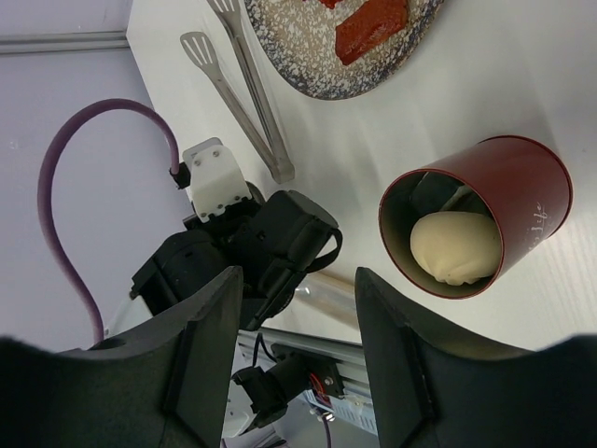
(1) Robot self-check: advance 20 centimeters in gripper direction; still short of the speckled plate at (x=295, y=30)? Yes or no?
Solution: yes
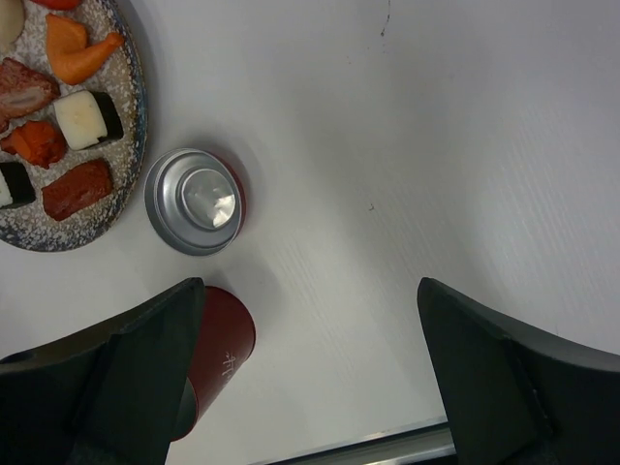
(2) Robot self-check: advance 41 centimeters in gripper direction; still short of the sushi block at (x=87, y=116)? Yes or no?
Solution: no
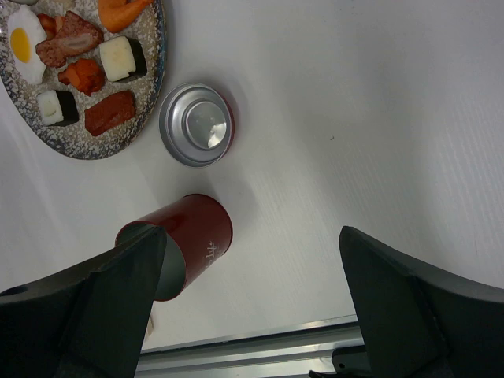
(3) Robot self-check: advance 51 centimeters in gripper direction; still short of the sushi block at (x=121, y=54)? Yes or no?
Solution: no
